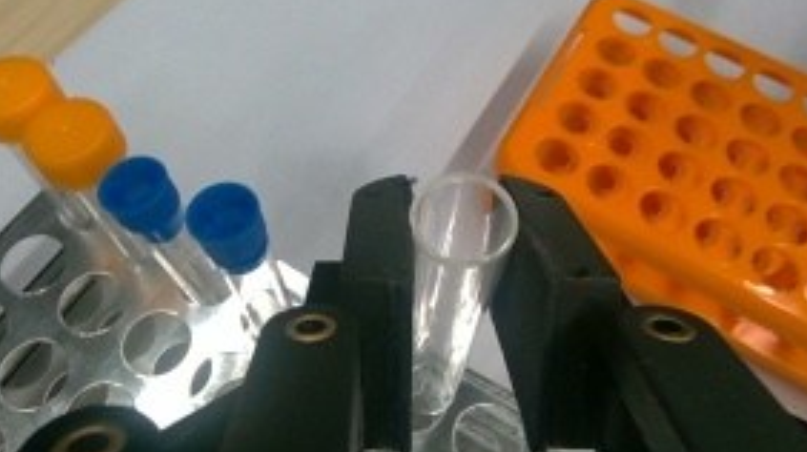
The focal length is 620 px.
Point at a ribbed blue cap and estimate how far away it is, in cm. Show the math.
Pixel: (224, 218)
Edge pixels: (206, 188), (256, 264)
Span in pixels = √((256 − 206)² + (264 − 188)²) = 91 px
Physical span ≈ 2.1 cm
Distance from the camera = focal length × physical span / span in pixels = 620 × 2.1 / 91 = 14.3 cm
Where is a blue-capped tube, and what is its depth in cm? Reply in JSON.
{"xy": [138, 195], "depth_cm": 14.2}
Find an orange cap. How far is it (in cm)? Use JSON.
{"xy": [12, 87], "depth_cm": 14.9}
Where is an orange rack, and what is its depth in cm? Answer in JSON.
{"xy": [788, 213], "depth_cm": 24.2}
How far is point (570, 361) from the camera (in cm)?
7.9
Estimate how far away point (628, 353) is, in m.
0.069
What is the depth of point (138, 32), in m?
0.328
